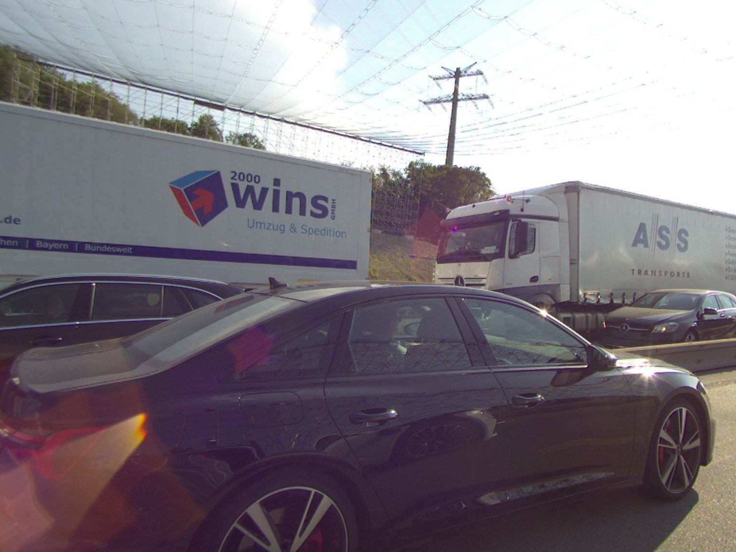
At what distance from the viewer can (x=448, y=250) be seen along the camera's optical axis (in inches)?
476

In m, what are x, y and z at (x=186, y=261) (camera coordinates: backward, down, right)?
(-7.76, -0.22, -2.96)

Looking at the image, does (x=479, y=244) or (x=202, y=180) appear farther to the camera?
(x=479, y=244)

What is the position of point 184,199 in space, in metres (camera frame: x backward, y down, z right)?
(-7.73, -1.19, -2.98)

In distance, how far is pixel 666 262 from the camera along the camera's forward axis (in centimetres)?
1472

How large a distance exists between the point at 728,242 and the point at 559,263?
974 centimetres

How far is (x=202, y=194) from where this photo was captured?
7877 millimetres

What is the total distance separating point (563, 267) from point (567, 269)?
1.30 ft

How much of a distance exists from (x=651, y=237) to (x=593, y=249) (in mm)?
2957

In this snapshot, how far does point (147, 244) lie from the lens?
24.4ft

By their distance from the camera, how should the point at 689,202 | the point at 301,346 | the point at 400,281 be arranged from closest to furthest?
the point at 301,346
the point at 689,202
the point at 400,281

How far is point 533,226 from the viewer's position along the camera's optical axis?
1158cm

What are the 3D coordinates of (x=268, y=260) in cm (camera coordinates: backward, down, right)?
(-848, -25, -178)

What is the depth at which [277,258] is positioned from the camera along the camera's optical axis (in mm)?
8580

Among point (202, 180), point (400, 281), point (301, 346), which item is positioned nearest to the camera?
point (301, 346)

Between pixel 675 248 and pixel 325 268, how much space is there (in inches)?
479

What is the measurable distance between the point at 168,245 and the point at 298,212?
2.33 meters

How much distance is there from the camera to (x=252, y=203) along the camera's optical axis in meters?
8.33

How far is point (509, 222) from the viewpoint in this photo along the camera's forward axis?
1117 centimetres

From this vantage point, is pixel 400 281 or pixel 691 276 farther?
pixel 400 281

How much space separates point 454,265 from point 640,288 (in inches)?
245

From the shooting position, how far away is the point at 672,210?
15117mm
